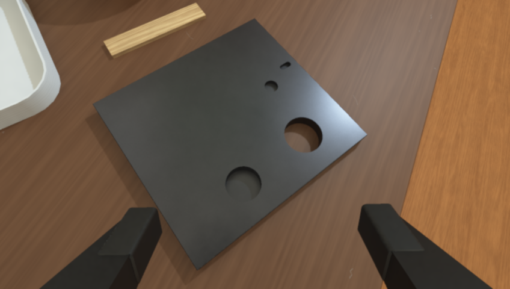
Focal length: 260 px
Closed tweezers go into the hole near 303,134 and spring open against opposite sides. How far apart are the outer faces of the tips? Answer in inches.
1.3
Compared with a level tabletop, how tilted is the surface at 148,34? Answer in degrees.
0
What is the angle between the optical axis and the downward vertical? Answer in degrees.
22
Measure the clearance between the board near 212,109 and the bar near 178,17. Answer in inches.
1.5
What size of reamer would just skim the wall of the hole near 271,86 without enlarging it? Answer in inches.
0.5
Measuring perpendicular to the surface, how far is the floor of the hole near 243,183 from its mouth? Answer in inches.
0.4
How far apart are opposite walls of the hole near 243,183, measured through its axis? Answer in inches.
1.1
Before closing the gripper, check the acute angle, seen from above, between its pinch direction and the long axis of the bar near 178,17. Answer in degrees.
33
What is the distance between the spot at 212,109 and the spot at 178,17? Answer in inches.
4.6
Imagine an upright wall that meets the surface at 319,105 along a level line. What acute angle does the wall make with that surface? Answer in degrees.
90
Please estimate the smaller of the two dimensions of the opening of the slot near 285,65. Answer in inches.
0.2
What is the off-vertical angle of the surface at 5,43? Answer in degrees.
90
